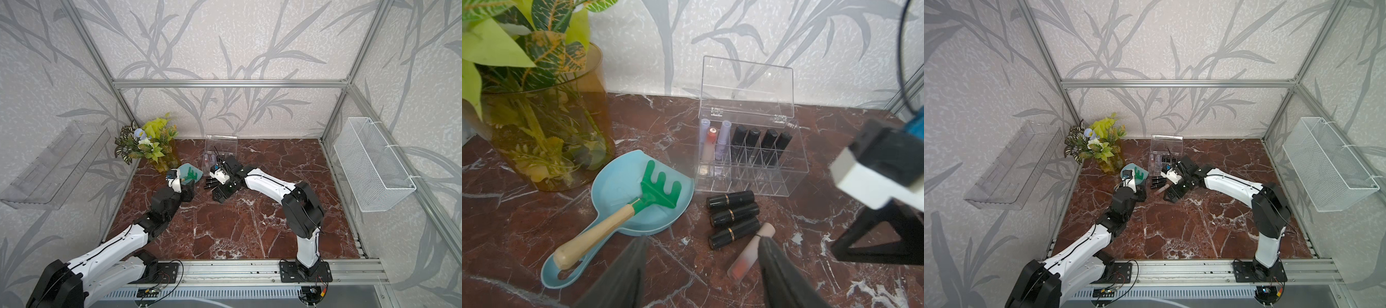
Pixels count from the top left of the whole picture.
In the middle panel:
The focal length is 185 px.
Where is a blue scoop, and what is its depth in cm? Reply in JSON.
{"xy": [616, 183], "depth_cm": 30.3}
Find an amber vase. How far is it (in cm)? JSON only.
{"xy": [552, 138], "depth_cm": 23.8}
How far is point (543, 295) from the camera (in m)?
0.203
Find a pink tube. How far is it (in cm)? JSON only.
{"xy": [748, 253], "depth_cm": 24.5}
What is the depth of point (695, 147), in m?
0.391
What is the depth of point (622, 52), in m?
0.467
